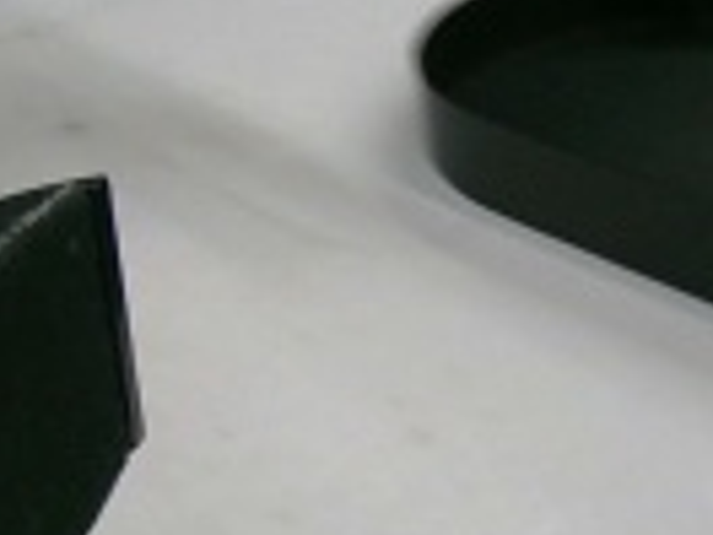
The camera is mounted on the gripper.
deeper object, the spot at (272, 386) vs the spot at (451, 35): the spot at (451, 35)
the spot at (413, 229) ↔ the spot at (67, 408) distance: 0.246 meters
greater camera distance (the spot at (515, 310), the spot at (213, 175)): the spot at (213, 175)
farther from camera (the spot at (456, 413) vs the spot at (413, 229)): the spot at (413, 229)
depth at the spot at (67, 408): 0.088 meters
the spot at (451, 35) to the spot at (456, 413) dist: 0.173 meters
